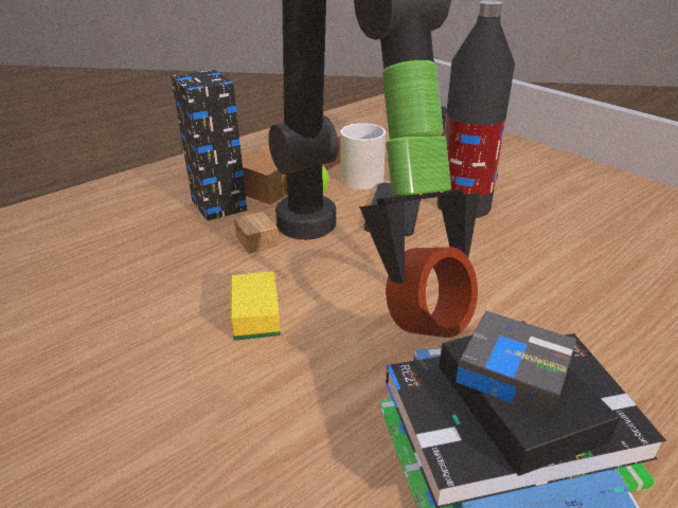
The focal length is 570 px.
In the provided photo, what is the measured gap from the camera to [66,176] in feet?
8.38

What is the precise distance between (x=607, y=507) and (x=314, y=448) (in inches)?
9.95

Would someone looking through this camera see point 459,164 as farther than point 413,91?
Yes

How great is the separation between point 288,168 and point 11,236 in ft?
1.46

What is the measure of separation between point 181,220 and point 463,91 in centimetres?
47.0

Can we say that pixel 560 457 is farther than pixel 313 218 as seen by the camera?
No

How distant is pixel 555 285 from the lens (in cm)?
75.1

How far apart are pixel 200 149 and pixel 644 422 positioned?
2.137 feet

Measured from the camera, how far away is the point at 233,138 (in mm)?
848

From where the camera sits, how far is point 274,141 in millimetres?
795

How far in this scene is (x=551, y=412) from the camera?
444 millimetres

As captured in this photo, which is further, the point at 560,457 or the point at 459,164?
the point at 459,164

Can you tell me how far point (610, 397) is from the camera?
19.93 inches

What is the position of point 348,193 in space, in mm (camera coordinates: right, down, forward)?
(15, -105, 972)

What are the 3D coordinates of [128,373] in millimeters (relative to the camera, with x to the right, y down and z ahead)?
(-230, 131, 620)

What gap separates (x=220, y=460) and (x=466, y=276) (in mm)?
322

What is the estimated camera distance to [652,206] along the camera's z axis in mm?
928

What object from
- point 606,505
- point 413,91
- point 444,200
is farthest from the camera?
point 444,200

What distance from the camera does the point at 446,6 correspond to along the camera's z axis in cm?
59.5

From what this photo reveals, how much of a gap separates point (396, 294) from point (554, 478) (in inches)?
9.02

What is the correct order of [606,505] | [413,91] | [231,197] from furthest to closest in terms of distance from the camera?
[231,197] > [413,91] > [606,505]

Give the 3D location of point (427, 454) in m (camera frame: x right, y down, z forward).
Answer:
(0.071, 0.162, 0.457)

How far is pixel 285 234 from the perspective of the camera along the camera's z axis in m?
0.85
